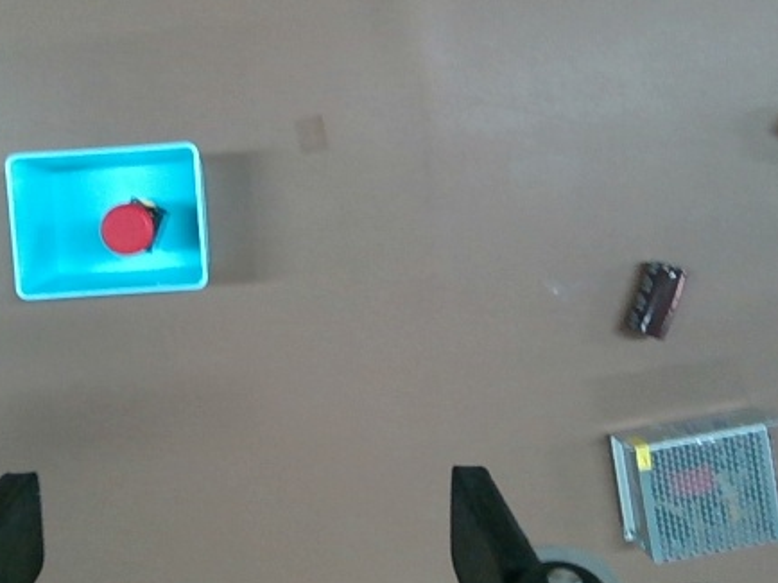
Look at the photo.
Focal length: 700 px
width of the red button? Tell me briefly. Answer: Measured across, the red button comes to 39 millimetres.
